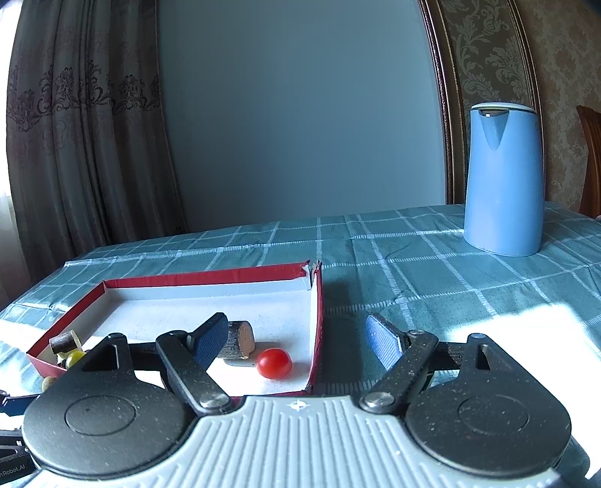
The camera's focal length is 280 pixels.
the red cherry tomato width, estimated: 2.8 cm
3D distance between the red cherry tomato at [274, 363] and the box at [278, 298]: 12.6 cm
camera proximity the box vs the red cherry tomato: the red cherry tomato
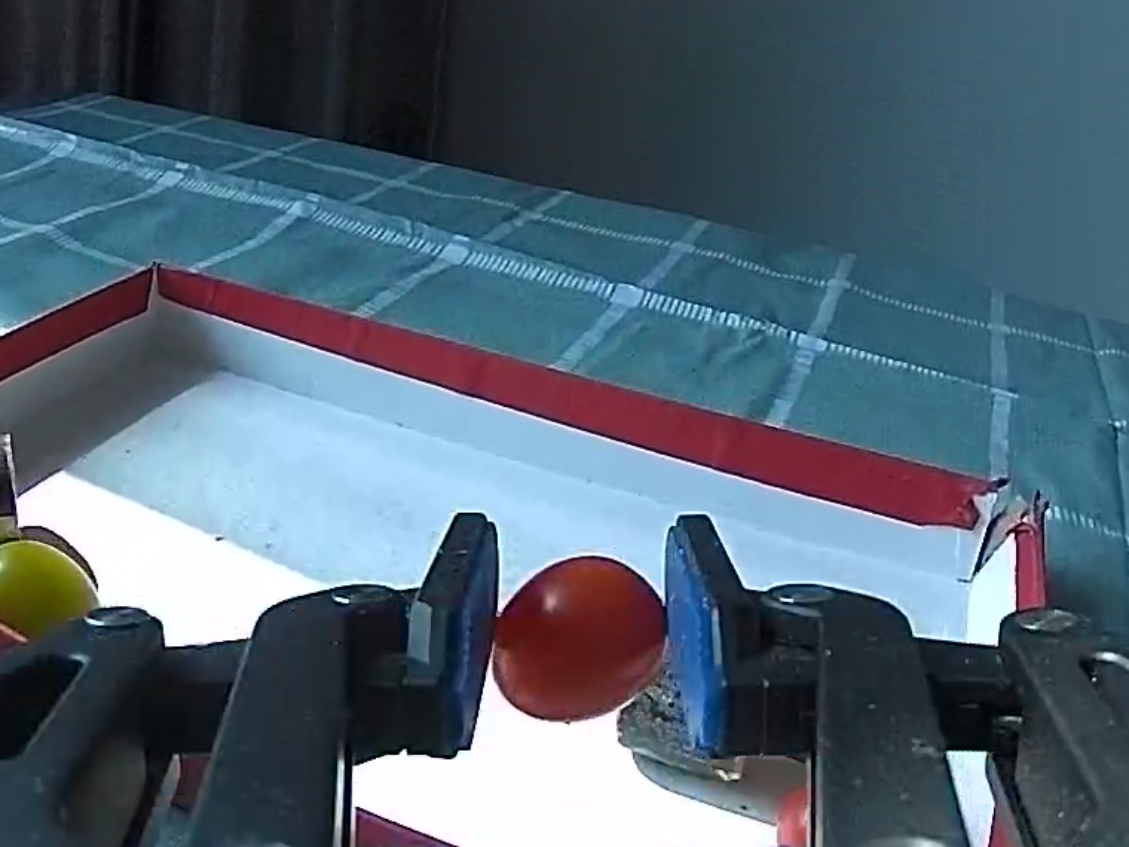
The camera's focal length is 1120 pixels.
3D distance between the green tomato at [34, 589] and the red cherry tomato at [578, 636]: 16.6 cm
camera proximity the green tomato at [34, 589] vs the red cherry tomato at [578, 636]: the red cherry tomato
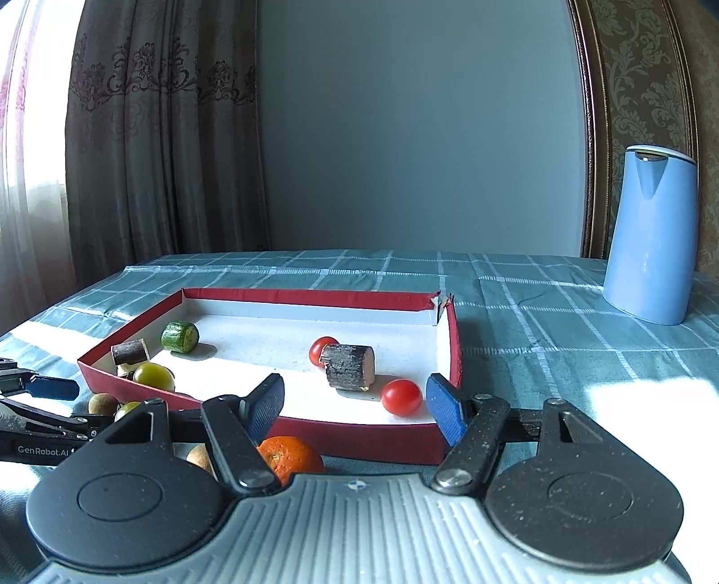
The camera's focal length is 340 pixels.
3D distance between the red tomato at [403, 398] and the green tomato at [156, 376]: 18.8 cm
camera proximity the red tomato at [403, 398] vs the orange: the orange
